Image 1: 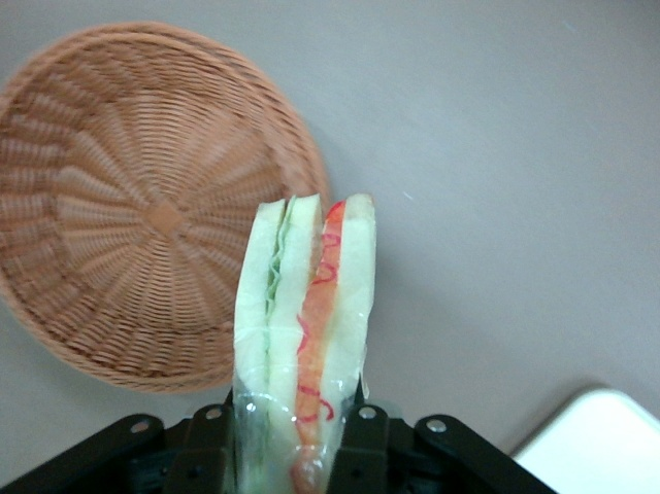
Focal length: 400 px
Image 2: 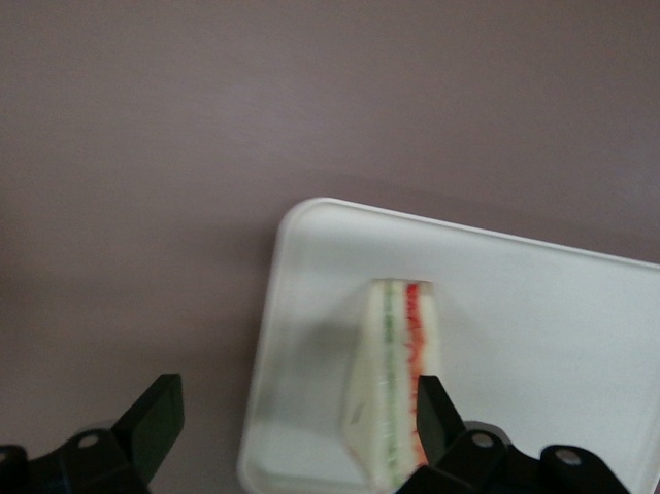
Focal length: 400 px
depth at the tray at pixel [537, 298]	33.5 cm
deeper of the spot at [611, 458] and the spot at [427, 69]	The spot at [611, 458]
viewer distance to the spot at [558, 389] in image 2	35.2 cm
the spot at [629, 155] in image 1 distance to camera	33.1 cm
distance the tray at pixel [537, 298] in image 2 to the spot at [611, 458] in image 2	17.8 cm
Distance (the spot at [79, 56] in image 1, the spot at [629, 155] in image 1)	44.5 cm
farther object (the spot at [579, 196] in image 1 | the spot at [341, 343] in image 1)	The spot at [579, 196] in image 1
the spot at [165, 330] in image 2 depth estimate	32.2 cm
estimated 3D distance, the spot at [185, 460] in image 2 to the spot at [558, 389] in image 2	33.3 cm
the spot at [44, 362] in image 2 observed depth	32.1 cm
